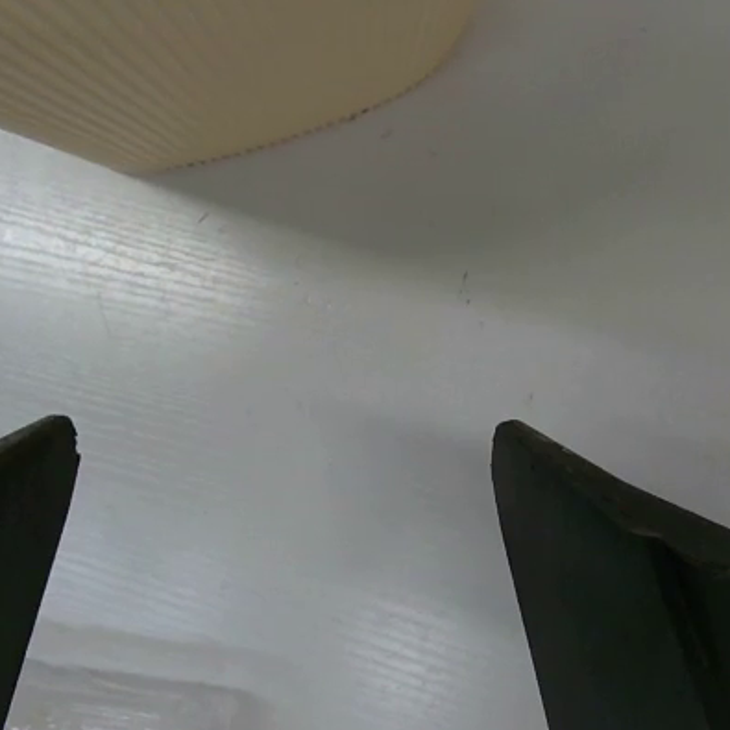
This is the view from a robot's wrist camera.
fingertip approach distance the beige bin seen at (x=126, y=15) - 0.07 metres.
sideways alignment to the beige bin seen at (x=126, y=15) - Left: 0.03 metres.
